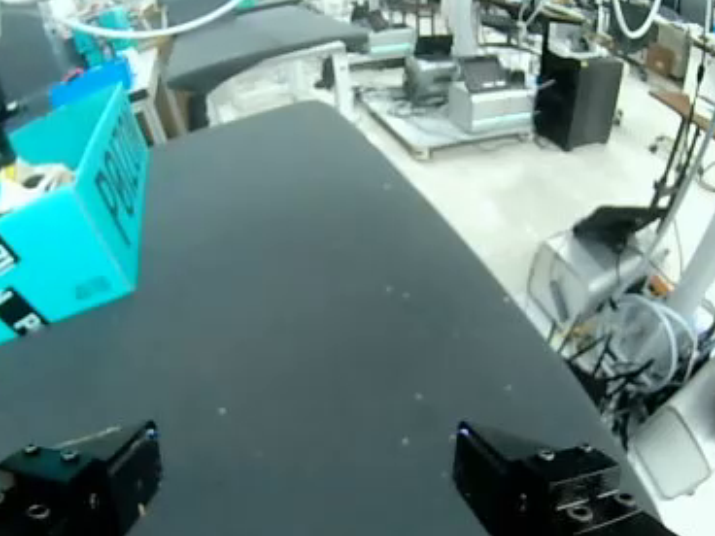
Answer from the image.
<question>what is distance between the distant shoebox at x=41, y=249 and the surface at x=333, y=393
Round it. Tell me briefly.</question>
<answer>It's about 13 in.</answer>
<question>What's the depth to the distant shoebox at x=41, y=249? Round it. Tell me briefly.</question>
<answer>The camera is 13 in from the distant shoebox at x=41, y=249.</answer>
<question>distance camera the surface at x=486, y=331
Round it. Tell me briefly.</question>
<answer>Somewhere near 14 in.</answer>
<question>Tell which is farther away: the surface at x=585, y=12 or the surface at x=226, y=416. Tell me briefly.</question>
<answer>It's the surface at x=585, y=12.</answer>
<question>So which is further, the surface at x=333, y=393 or the surface at x=601, y=30? Tell me briefly.</question>
<answer>The surface at x=601, y=30 is the more distant one.</answer>
<question>Does the surface at x=438, y=76 appear closer to the camera than the surface at x=113, y=140 in this picture? (Y/N)</question>
<answer>N</answer>
<question>Between the surface at x=113, y=140 and the surface at x=585, y=12, how far is it? Round it. Tell me briefly.</question>
<answer>Close to 188 in.</answer>
